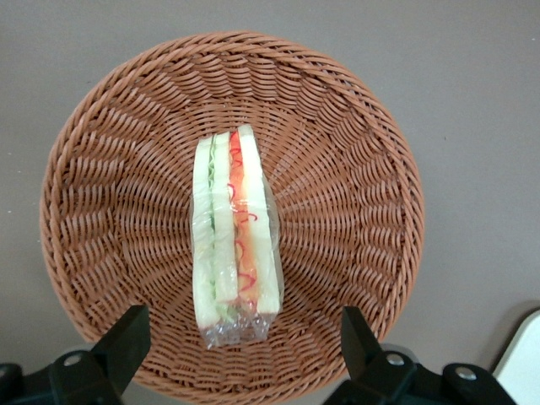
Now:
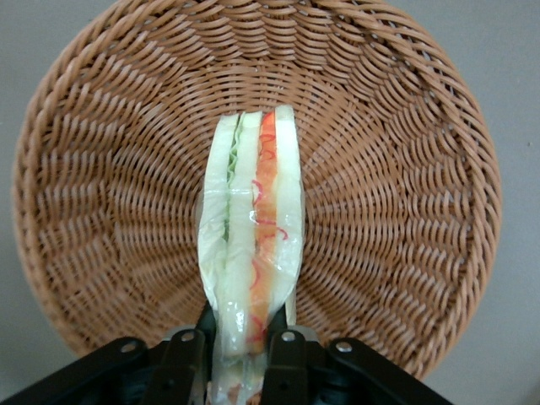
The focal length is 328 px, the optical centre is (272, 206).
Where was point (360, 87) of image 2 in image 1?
[306, 110]
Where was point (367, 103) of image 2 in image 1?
[313, 121]
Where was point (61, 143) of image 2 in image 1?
[76, 180]
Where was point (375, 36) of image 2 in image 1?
[308, 73]
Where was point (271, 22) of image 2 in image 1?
[230, 70]
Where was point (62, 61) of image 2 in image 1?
[74, 116]
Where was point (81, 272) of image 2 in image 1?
[98, 284]
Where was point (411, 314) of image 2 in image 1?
[372, 283]
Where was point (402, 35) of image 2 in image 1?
[328, 71]
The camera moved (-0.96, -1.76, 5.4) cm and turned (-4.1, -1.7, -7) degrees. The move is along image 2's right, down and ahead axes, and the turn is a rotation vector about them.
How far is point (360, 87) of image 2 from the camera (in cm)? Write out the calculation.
In image 1: (306, 110)
Lens distortion: small
With the camera's turn undone = (306, 110) rotated by (4.1, 1.7, 7) degrees = (330, 89)
Parallax in x = 330 - 360 = -30 px
Pixels from centre = 330 - 272 = 58 px
Depth = (focal length * move right - pixels from centre * move ahead) / parallax = (328 * (-0.96) - 58 * 5.4) / (-30) = (-314.88 - 313.2) / (-30) = -628.08 / (-30) = 20.9 cm
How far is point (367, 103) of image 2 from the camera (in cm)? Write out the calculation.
In image 1: (313, 121)
Lens distortion: small
With the camera's turn undone = (313, 121) rotated by (4.1, 1.7, 7) degrees = (336, 101)
Parallax in x = 336 - 367 = -31 px
Pixels from centre = 336 - 272 = 64 px
Depth = (focal length * move right - pixels from centre * move ahead) / parallax = (328 * (-0.96) - 64 * 5.4) / (-31) = (-314.88 - 345.6) / (-31) = -660.48 / (-31) = 21.3 cm
